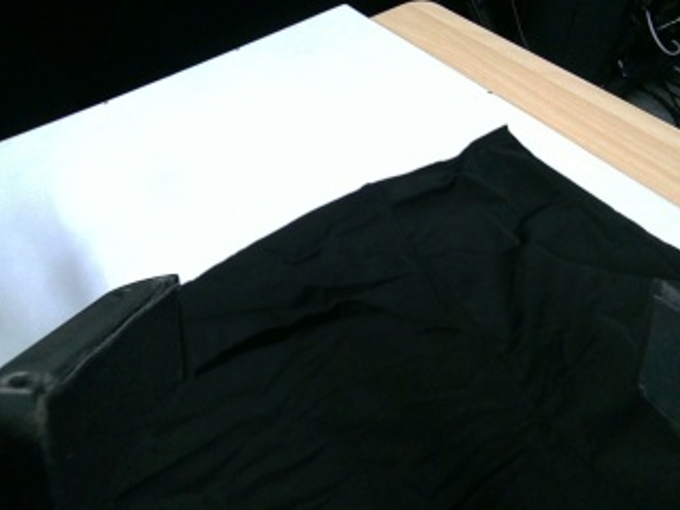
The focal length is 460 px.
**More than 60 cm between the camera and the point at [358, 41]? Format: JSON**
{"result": false}

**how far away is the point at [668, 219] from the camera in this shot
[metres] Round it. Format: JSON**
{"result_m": 0.26}

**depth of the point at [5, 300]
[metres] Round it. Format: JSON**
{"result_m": 0.28}

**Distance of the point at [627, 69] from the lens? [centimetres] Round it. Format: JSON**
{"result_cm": 125}

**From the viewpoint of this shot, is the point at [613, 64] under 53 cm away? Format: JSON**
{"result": false}

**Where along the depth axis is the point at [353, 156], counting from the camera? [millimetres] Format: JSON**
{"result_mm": 325}

